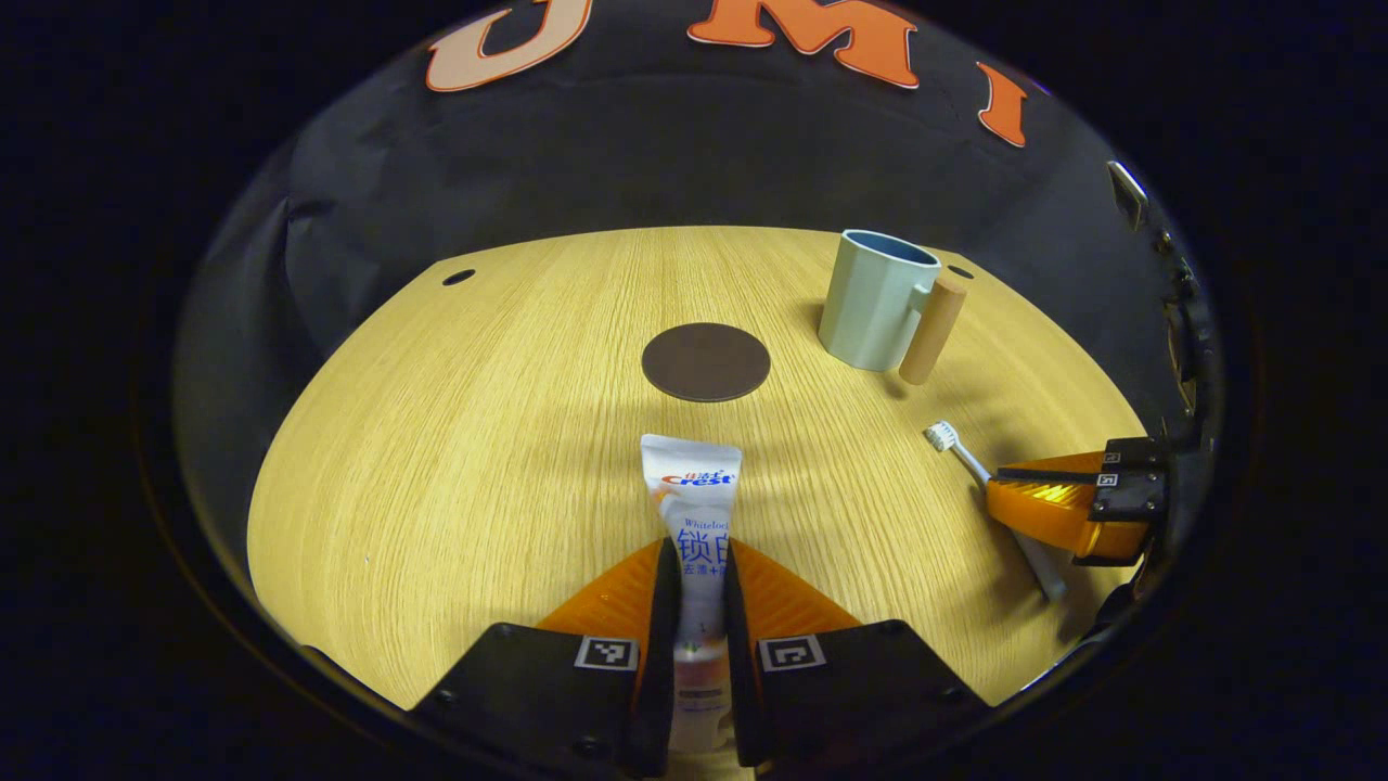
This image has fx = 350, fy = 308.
Width-wise, the coaster located at (706,362) comes in at 9 centimeters.
